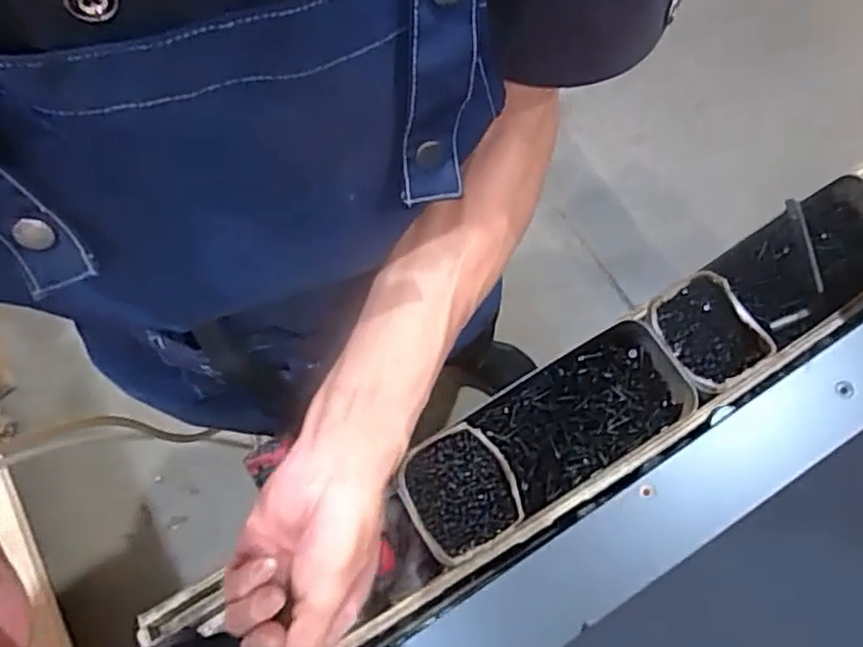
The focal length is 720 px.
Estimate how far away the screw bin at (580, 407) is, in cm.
77.4
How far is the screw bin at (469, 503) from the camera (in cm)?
73.5
